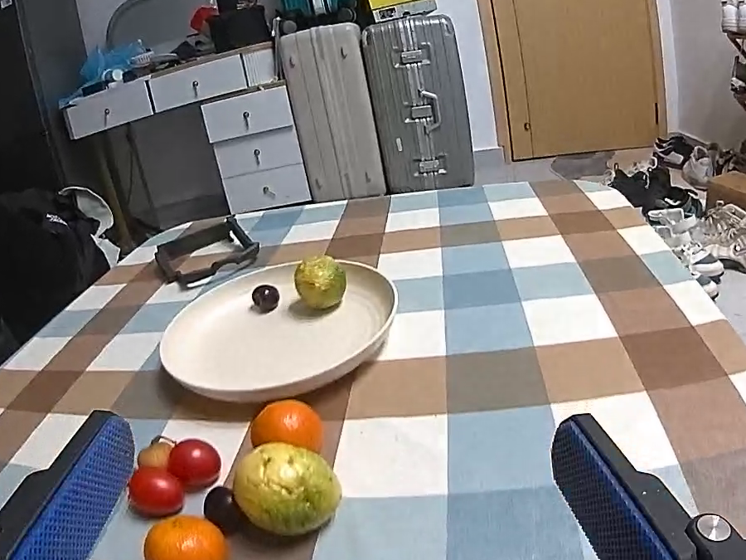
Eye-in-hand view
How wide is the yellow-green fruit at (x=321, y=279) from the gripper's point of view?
4.3 cm
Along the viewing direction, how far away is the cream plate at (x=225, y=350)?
41.9 cm
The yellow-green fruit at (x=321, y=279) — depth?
42.1 cm
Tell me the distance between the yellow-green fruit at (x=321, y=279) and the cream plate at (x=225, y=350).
10.1 cm
